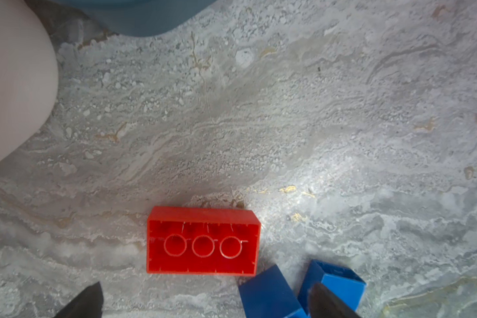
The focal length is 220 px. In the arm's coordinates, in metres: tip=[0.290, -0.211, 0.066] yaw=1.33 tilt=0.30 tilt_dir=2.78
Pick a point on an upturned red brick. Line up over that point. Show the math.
Upturned red brick: at (203, 245)
Spot straight below the gripper: (201, 252)
Offset right in the image ≈ 0.001 m
Offset up in the image ≈ 0.003 m
Image right, in the arm's axes = (cos(yaw), sin(yaw)) = (cos(1.33), sin(1.33)) = (0.238, 0.971)
Image up, in the arm's axes = (-sin(yaw), cos(yaw)) = (-0.971, 0.238)
Move = offset right * image right + offset up * image up = 0.001 * (0.238, 0.971) + 0.003 * (-0.971, 0.238) = (-0.003, 0.002) m
Target = tip + move = (0.290, -0.211) + (-0.003, 0.002) = (0.287, -0.209) m
Length of the move = sqrt((-0.003)^2 + 0.002^2) = 0.004 m
Lined up to begin with (within 0.02 m)? 0.004 < 0.02, so yes
